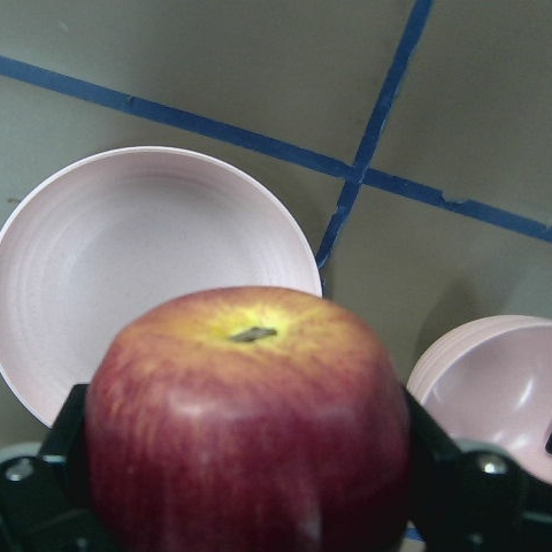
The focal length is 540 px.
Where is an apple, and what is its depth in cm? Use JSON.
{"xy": [247, 419], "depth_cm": 10.9}
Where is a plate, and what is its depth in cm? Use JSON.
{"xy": [132, 229], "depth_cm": 31.7}
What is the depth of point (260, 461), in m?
0.106
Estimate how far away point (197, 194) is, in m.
0.305
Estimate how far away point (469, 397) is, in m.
0.356
